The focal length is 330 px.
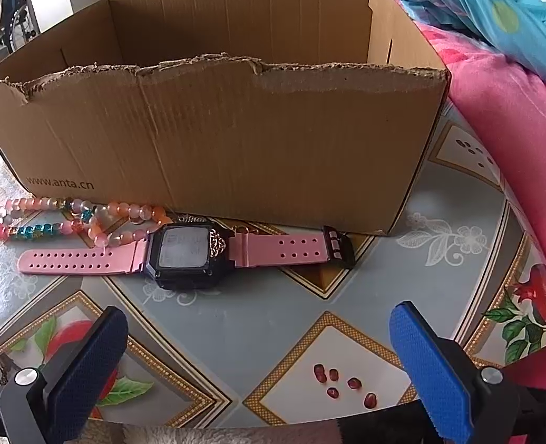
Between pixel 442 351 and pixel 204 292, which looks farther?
pixel 204 292

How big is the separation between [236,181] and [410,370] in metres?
0.130

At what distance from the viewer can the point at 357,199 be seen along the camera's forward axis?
0.574 feet

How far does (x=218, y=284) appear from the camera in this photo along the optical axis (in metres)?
0.182

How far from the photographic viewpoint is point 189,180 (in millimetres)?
184

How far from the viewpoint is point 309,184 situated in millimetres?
172

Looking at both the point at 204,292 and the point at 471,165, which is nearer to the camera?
the point at 204,292

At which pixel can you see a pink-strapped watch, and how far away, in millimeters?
[186, 253], 177 millimeters

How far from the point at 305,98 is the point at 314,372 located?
12.9 cm

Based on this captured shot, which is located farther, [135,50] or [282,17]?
[135,50]

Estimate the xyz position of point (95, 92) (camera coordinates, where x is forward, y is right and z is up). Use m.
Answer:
(0.137, -0.089, 0.066)

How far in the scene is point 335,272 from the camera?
0.187m

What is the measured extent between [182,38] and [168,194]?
0.228 m

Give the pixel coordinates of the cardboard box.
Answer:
(218, 135)

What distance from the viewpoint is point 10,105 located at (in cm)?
14.7

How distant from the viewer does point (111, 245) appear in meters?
0.192

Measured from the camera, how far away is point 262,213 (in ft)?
0.650

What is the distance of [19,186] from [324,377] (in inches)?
11.81

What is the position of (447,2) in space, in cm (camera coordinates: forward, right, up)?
(35.5, 26.9, 32.9)
